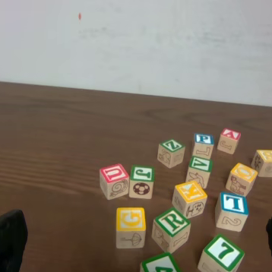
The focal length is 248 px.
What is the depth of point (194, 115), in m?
0.54
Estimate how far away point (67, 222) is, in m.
0.28
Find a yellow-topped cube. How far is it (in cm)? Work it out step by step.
Position in the image: (130, 219)
Edges: (130, 207), (130, 247)
Apparent span = 247 − 207 = 40 px
Physical span ≈ 4.1 cm
Depth = focal length × physical span ÷ apparent span = 248 × 4.1 ÷ 40 = 25.4 cm
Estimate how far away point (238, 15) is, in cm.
51.3
